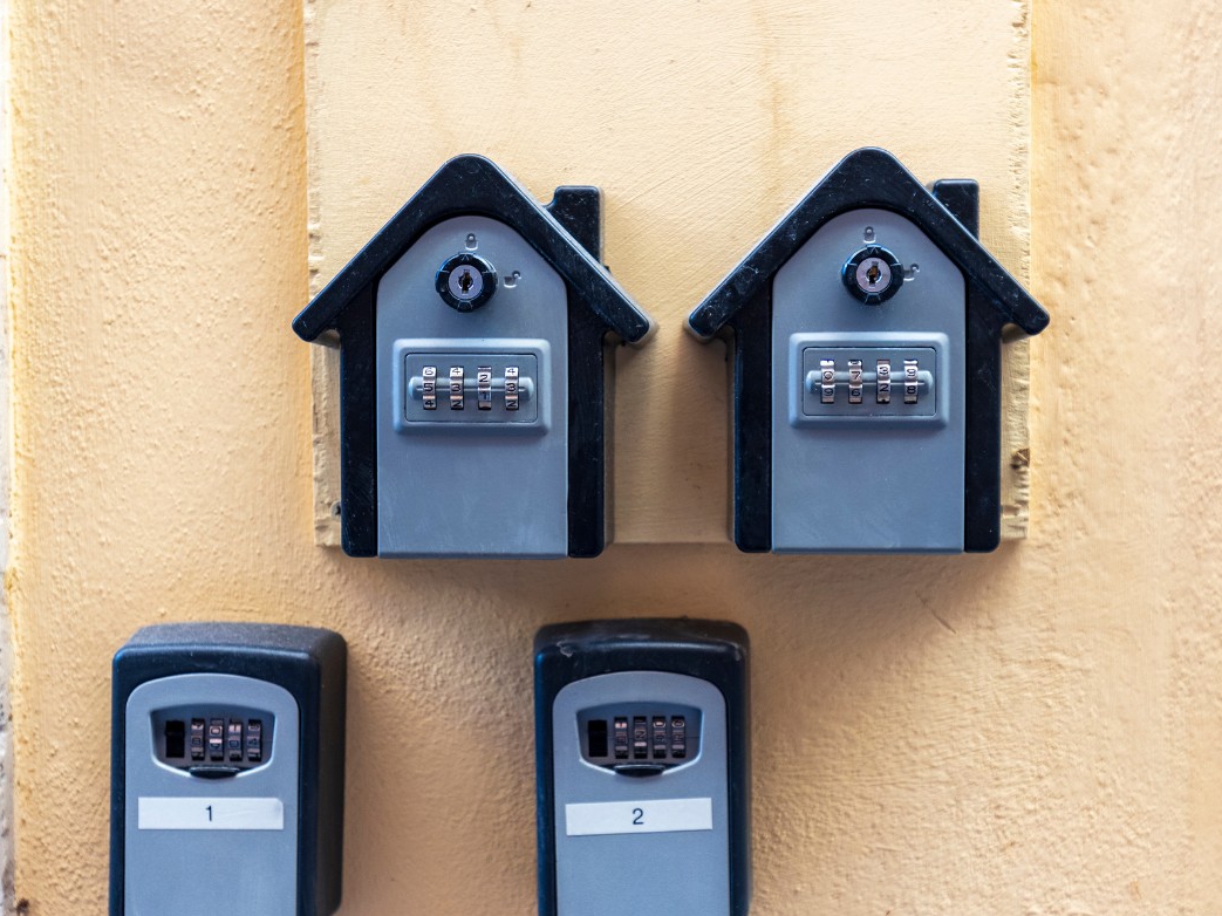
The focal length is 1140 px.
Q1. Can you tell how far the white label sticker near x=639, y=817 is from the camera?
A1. The depth is 0.458 metres.

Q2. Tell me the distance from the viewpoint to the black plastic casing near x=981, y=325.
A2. The depth is 0.427 metres.

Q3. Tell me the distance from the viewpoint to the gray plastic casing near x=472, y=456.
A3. 0.426 metres from the camera.

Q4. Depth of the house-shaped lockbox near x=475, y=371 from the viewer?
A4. 0.423 metres or so.

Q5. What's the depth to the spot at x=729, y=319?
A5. I'd say 0.426 metres.

